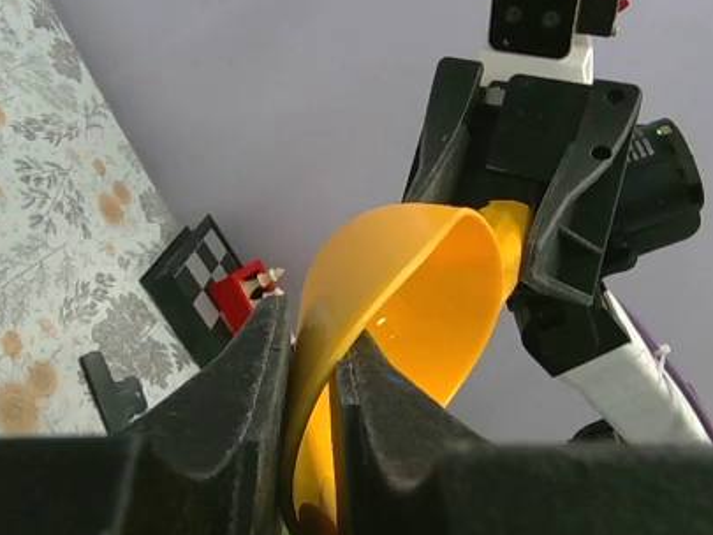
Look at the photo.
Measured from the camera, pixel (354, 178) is 85 centimeters away.
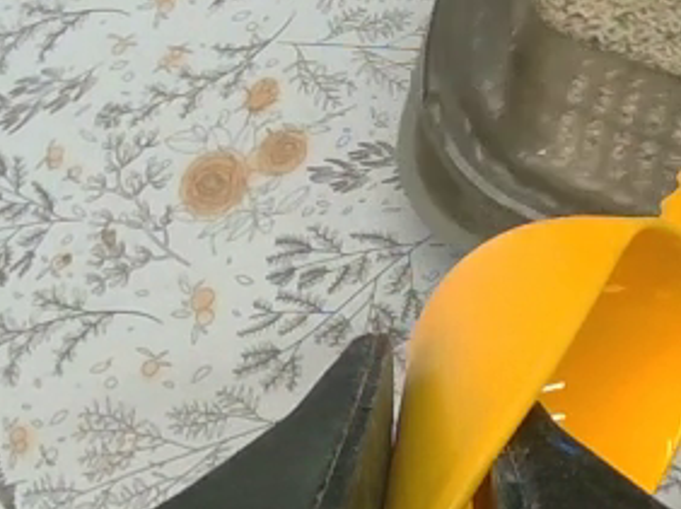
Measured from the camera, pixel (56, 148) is 57 centimeters away.
